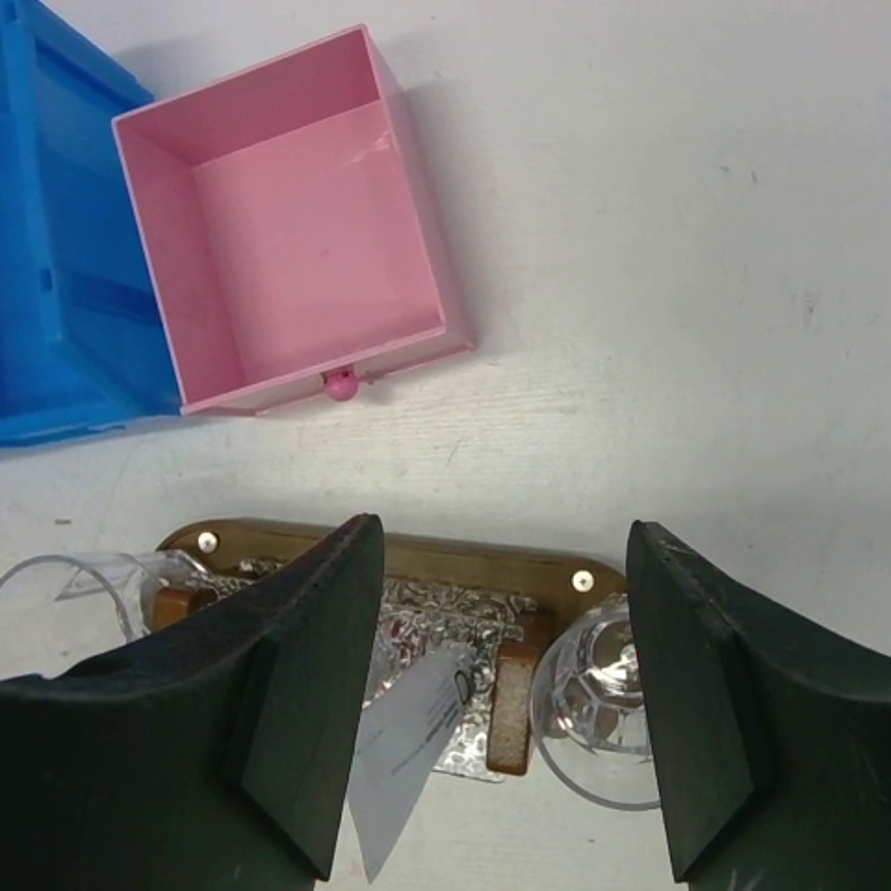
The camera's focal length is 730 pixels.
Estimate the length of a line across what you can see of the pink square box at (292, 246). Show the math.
Physical span ~ 17.5 cm
Edges: (244, 72), (333, 394)
Span in the image = sqrt((333 - 244)**2 + (394 - 72)**2) = 334 px
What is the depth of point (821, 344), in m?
0.40
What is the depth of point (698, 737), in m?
0.09
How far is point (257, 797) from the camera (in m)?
0.08
